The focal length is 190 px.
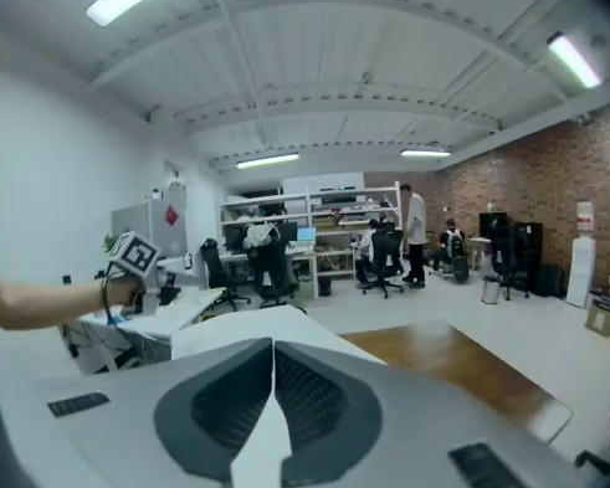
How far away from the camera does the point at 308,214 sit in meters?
3.684

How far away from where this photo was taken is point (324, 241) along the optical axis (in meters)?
3.967

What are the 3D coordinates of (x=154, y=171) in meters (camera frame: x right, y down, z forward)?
(-1.704, -0.868, 1.668)

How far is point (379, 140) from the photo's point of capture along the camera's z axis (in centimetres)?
360.3

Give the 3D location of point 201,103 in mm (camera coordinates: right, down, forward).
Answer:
(-1233, -1818, 1829)

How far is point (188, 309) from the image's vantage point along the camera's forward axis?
797 millimetres

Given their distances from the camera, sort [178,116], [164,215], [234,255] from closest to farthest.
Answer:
[164,215], [178,116], [234,255]

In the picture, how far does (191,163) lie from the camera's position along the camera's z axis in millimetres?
2350

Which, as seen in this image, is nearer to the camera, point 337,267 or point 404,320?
point 404,320

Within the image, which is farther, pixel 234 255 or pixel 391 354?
pixel 234 255

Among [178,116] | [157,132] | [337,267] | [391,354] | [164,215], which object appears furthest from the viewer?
[337,267]

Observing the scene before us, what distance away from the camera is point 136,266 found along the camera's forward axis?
0.781 ft

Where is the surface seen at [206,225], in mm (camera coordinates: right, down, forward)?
(-1833, -365, 3195)

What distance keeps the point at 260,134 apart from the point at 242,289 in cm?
291.9

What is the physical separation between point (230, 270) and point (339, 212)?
8.137 feet

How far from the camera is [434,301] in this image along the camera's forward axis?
2.375m

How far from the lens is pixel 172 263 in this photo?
931 mm

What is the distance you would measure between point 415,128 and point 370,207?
176.4 cm

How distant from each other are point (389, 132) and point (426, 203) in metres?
2.665

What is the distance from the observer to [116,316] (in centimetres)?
62.1

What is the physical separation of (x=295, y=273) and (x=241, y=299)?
1283 millimetres

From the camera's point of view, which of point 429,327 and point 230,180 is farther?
point 230,180

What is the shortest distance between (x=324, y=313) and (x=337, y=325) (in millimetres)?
357
